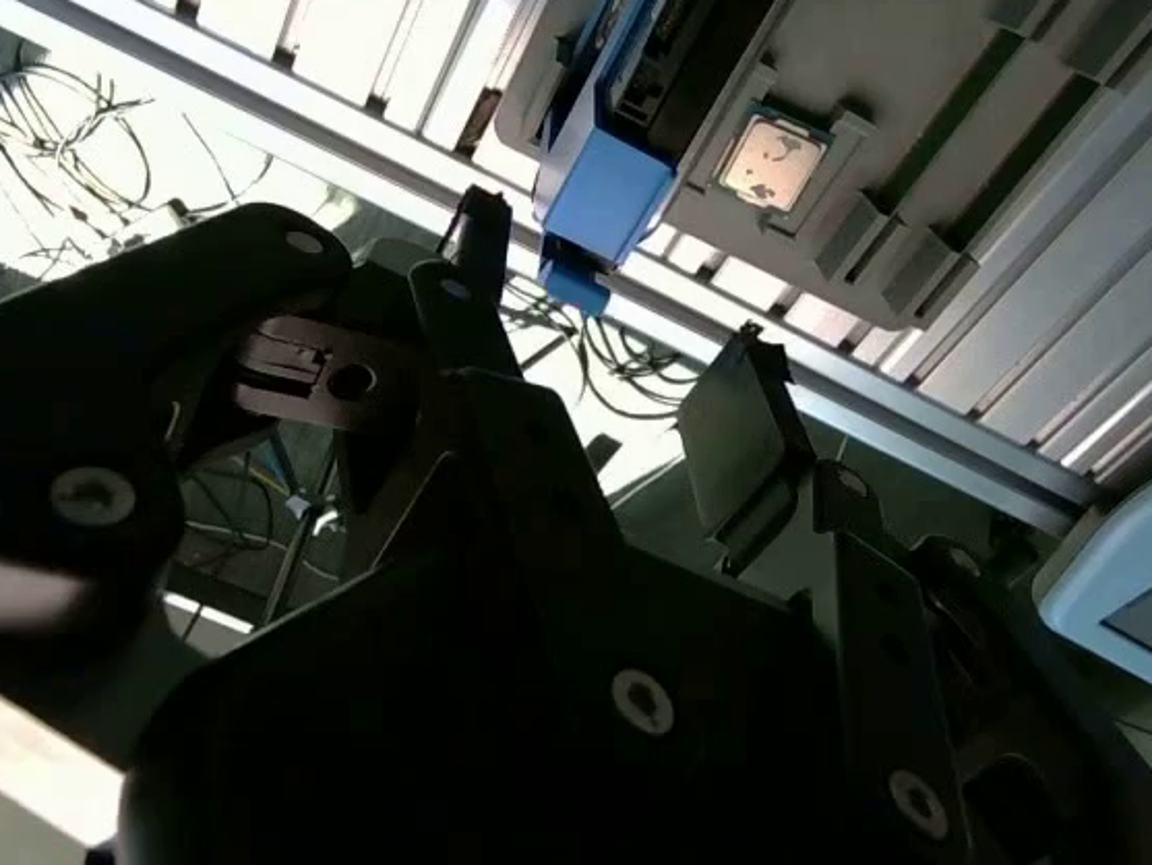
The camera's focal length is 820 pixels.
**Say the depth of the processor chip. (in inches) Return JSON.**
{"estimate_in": 12.7}

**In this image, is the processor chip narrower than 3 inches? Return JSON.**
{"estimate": true}

